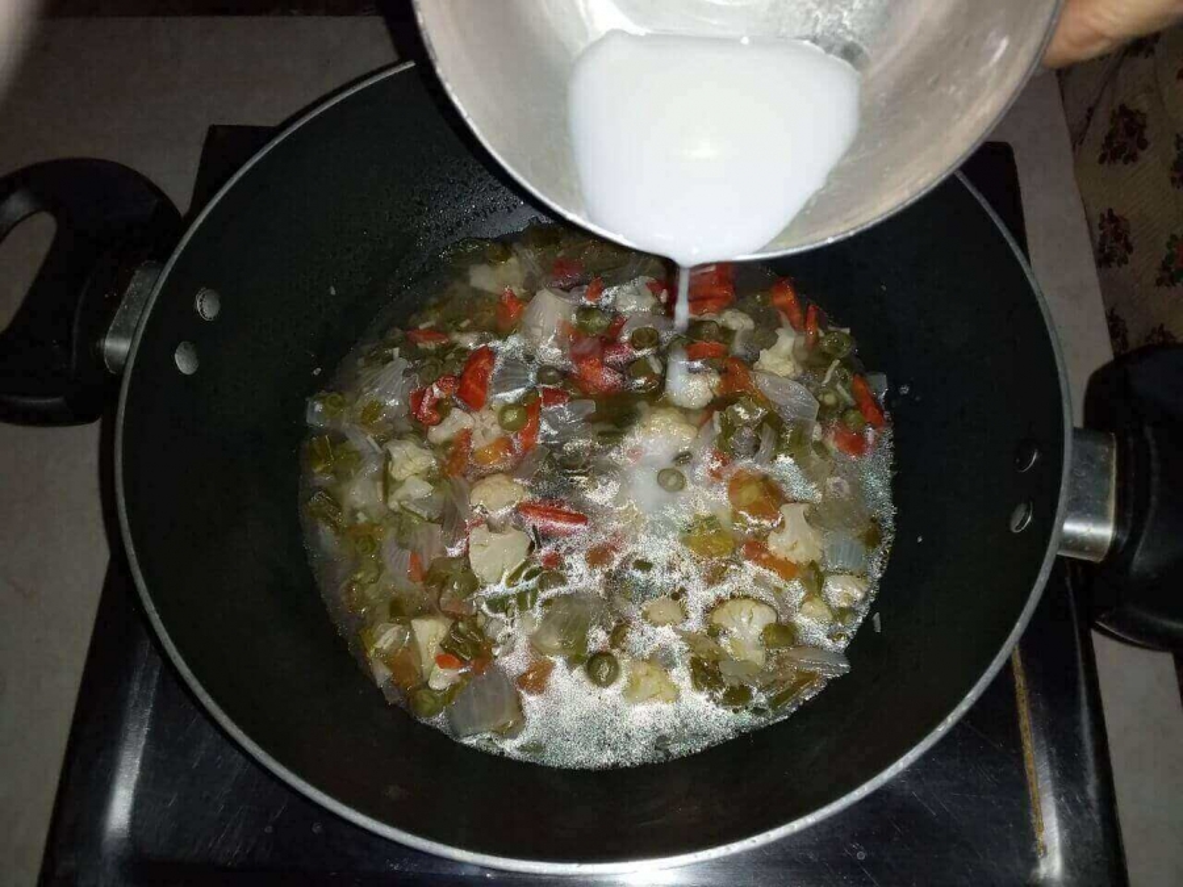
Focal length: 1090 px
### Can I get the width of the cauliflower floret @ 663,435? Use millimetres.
From the image, the width of the cauliflower floret @ 663,435 is estimated at 18 millimetres.

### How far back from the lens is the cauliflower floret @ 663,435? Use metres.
Along the camera's viewing axis, the cauliflower floret @ 663,435 is 0.364 metres out.

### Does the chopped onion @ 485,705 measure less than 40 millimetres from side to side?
Yes.

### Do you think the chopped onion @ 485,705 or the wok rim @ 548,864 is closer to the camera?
Out of the chopped onion @ 485,705 and the wok rim @ 548,864, closest to the camera is the wok rim.

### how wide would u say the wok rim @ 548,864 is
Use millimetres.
The wok rim @ 548,864 has a width of 221 millimetres.

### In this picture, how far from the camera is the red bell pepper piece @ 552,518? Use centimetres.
The red bell pepper piece @ 552,518 appears at a camera distance of 35.7 centimetres.

